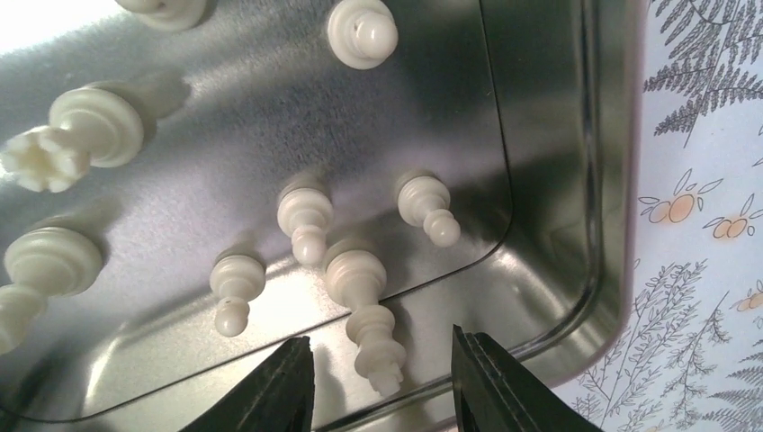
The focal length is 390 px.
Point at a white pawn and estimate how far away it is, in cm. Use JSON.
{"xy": [237, 278], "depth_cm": 11.3}
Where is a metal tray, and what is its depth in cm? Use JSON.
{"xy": [494, 105], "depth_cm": 11.0}
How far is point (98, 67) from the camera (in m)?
0.087
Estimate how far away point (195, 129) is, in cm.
9.7
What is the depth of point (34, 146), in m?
0.069
